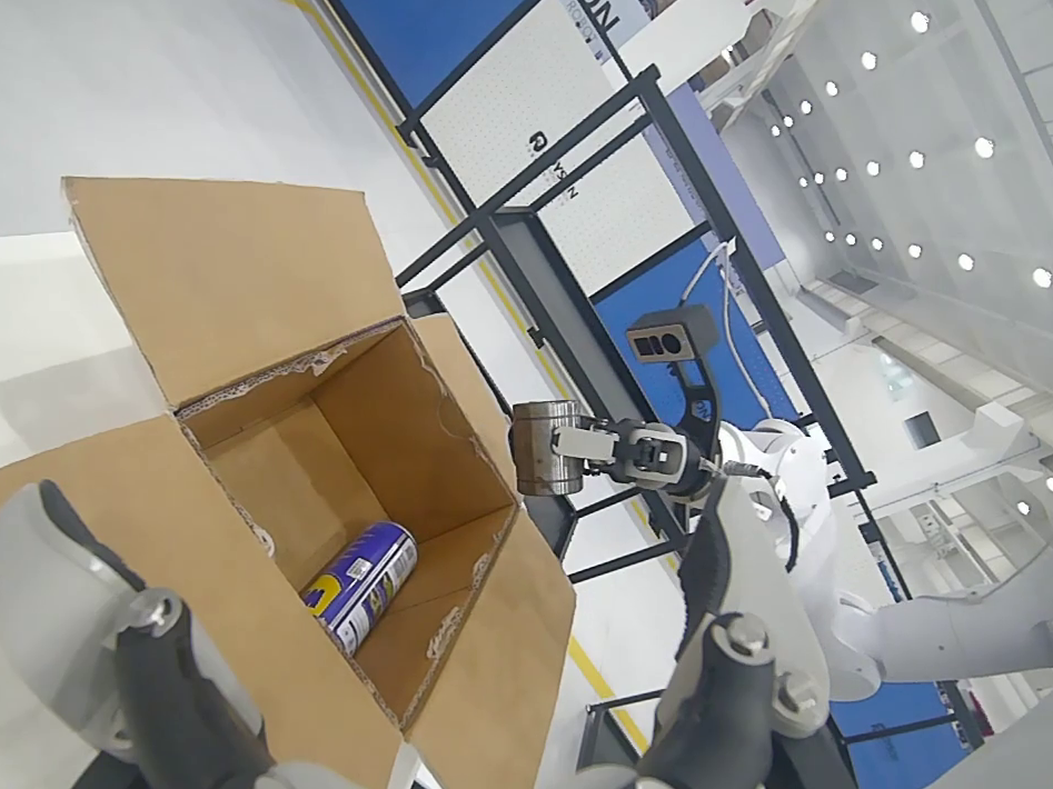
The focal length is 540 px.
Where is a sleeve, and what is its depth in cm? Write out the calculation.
Position in the image: (544, 446)
Edges: (551, 400), (551, 497)
Span in pixels = 497 − 400 = 97 px
Physical span ≈ 8.4 cm
Distance = focal length × physical span / span in pixels = 540 × 8.4 / 97 = 46.8 cm
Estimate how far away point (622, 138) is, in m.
1.160
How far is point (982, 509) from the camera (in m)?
4.301
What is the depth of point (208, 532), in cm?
26.2
